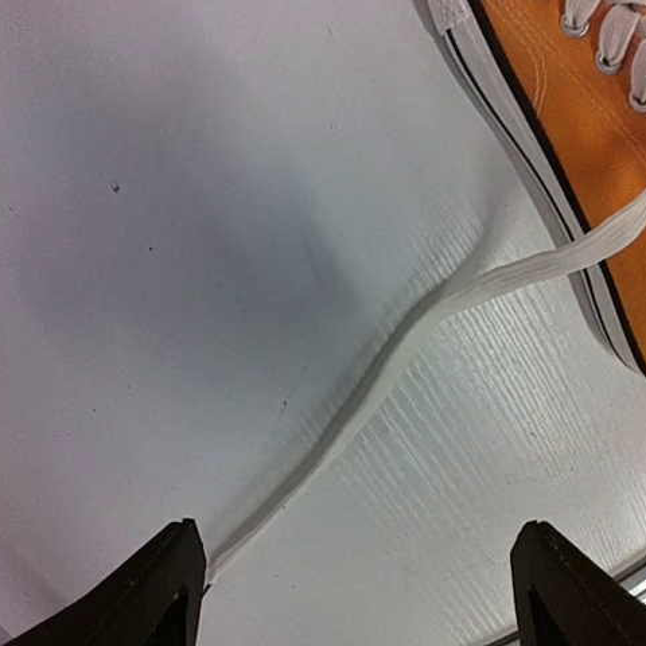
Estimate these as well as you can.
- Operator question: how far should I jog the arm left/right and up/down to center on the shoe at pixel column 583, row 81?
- right by 7.4 cm; up by 10.3 cm
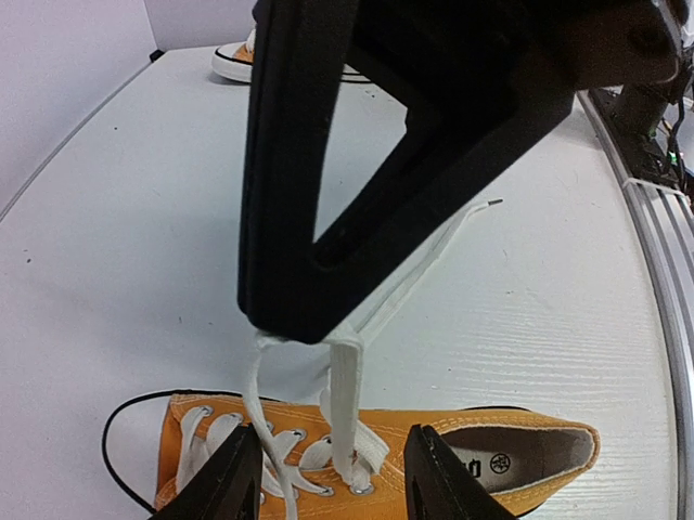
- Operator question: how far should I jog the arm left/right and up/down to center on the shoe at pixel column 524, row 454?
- right by 9.9 cm; down by 7.8 cm
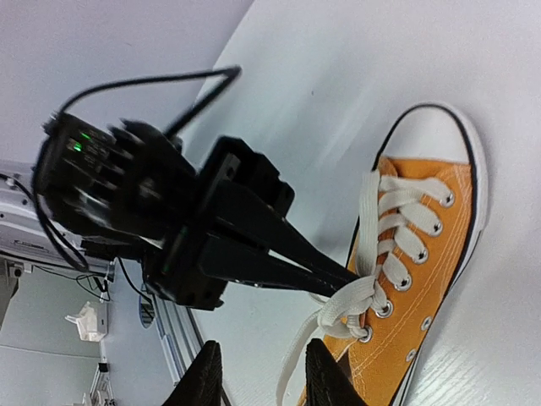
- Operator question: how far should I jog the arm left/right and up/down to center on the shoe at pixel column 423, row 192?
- right by 8.5 cm; up by 3.0 cm
